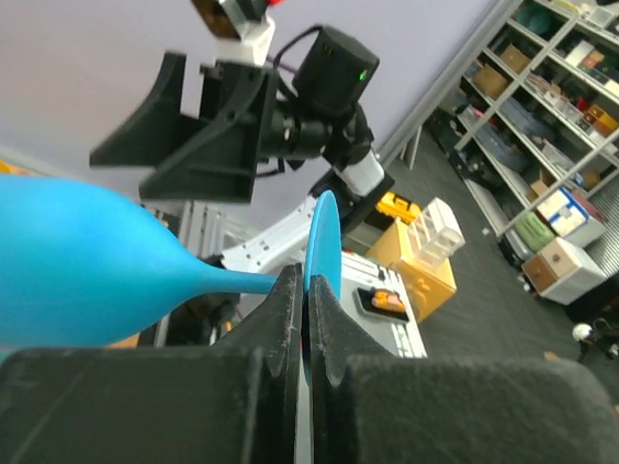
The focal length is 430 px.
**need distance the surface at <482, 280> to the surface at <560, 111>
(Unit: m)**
2.17

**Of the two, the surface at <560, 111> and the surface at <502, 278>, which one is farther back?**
surface at <560, 111>

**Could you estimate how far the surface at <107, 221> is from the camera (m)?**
0.16

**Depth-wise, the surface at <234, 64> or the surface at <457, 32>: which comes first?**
surface at <234, 64>

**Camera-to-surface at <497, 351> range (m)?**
2.82

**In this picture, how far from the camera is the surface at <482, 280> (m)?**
3.49

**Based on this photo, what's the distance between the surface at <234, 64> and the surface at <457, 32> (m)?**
0.53

